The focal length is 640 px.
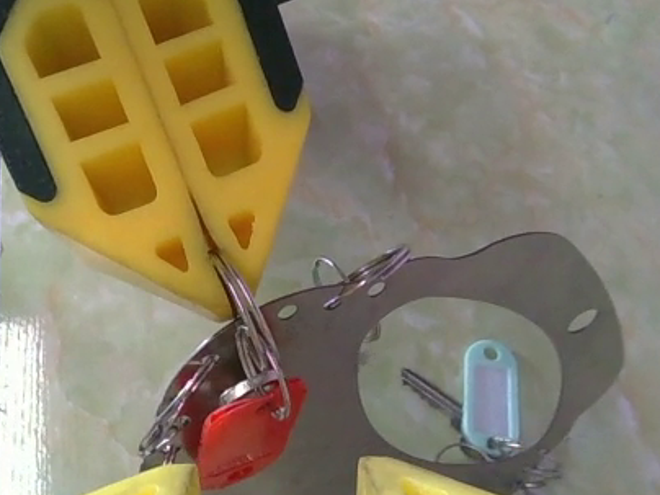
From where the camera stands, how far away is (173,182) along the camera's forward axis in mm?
105

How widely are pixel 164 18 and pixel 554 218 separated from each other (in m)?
0.26

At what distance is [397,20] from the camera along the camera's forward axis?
382 mm

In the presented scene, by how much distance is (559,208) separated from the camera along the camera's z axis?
325 mm

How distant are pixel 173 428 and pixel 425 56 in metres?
0.30

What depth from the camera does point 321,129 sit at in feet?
1.10

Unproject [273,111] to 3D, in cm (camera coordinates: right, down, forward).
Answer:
(-1.0, -2.3, 10.9)

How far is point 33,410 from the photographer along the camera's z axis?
9.71 inches

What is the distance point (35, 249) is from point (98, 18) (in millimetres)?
211

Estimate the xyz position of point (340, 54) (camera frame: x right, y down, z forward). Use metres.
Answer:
(0.005, -0.110, 0.363)

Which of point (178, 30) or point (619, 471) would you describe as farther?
point (619, 471)

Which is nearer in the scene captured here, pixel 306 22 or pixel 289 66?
pixel 289 66

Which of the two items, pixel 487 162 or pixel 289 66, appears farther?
pixel 487 162

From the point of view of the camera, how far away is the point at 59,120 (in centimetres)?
9.9

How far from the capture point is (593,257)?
313 mm

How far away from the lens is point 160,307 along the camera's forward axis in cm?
27.4

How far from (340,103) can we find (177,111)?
250 millimetres

